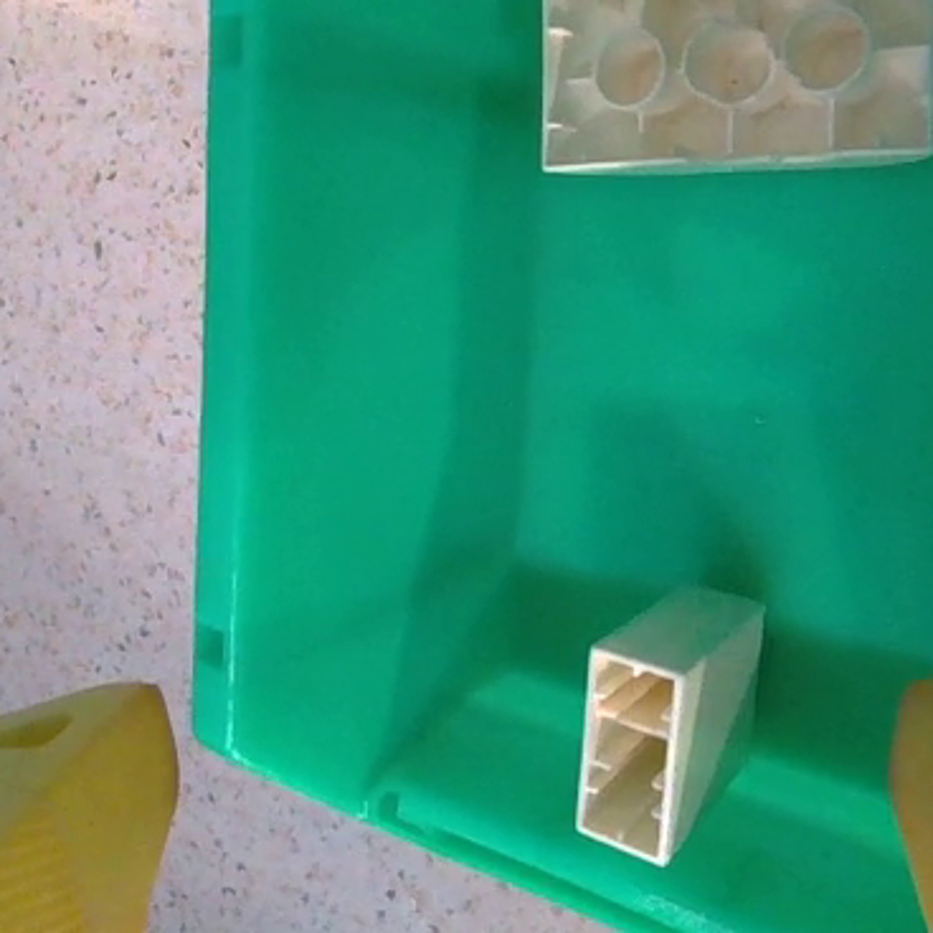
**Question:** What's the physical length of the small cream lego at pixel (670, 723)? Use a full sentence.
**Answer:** End to end, the small cream lego at pixel (670, 723) spans about 0.047 m.

